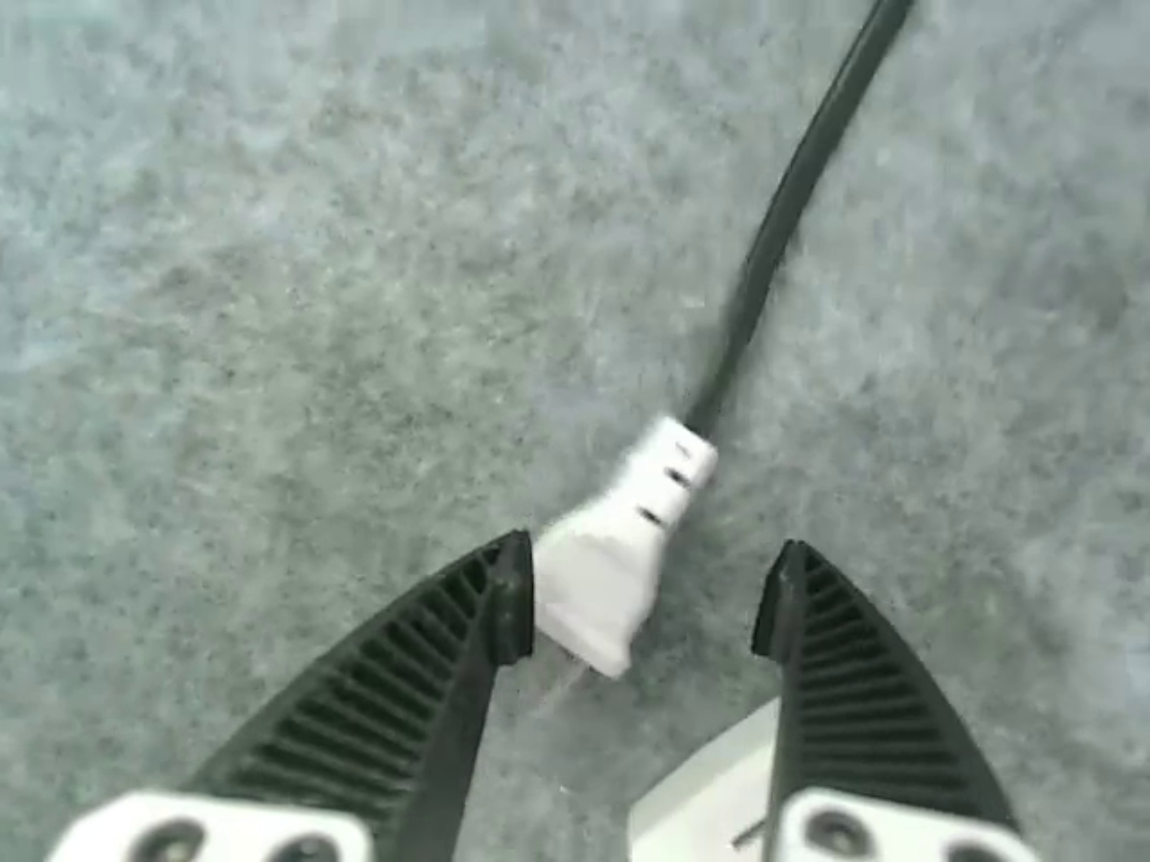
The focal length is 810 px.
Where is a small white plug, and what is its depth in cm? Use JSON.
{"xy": [601, 555], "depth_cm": 12.6}
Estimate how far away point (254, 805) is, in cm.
7.5
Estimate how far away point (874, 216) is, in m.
0.133
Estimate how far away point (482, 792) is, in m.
0.137
